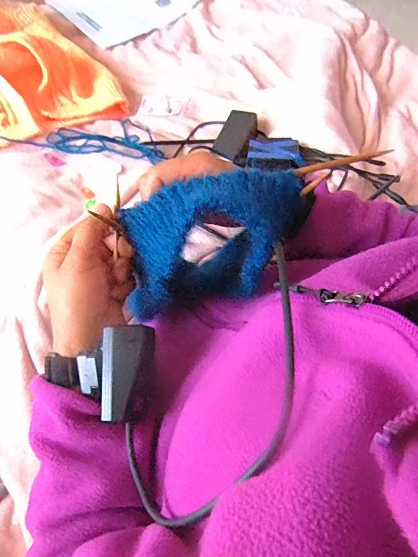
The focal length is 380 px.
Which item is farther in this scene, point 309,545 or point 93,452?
point 93,452

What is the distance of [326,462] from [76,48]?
2.955ft

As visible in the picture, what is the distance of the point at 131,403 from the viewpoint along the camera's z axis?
0.879ft

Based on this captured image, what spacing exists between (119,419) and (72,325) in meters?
0.079

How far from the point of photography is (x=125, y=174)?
1.954 feet

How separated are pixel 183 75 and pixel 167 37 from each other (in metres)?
0.137

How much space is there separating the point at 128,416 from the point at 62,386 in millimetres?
55

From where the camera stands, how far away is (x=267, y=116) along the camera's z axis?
0.735 m

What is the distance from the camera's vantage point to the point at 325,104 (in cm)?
65.3

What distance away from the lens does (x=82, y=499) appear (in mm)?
250

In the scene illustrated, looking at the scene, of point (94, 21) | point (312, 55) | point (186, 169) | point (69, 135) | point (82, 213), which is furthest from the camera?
point (94, 21)

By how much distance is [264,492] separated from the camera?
0.114m

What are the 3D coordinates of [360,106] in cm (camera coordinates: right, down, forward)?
(27.6, -29.3, 70.7)

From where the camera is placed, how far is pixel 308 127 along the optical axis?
2.142 feet

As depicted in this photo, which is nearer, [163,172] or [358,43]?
[163,172]

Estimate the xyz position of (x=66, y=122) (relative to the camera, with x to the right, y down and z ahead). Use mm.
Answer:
(-234, -251, 712)

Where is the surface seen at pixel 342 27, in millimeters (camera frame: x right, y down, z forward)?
(275, -487, 822)

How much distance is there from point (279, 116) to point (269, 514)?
0.714 metres

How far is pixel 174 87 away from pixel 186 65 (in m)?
0.059

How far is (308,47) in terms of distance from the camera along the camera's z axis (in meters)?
0.780

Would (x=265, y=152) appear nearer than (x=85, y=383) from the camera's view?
No

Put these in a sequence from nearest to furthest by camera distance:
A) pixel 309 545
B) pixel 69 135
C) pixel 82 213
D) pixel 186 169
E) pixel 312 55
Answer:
1. pixel 309 545
2. pixel 186 169
3. pixel 82 213
4. pixel 69 135
5. pixel 312 55

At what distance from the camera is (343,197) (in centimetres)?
38.1
